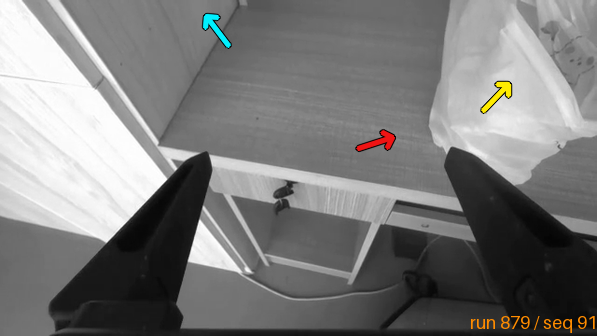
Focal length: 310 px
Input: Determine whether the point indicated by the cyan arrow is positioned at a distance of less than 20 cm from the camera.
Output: no
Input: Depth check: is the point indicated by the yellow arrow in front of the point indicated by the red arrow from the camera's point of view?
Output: yes
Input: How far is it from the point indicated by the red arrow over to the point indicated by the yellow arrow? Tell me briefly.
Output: About 14.6 cm.
